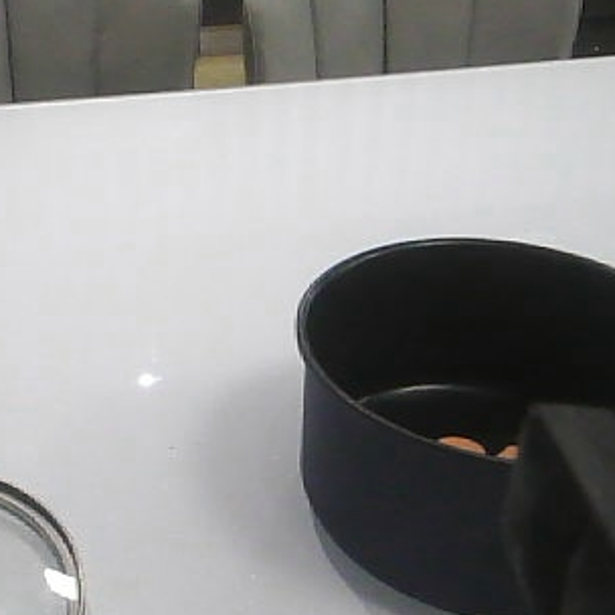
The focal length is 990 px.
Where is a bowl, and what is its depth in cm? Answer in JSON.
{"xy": [431, 338], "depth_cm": 49.7}
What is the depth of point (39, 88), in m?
1.33
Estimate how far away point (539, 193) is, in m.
0.75
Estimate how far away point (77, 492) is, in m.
0.46
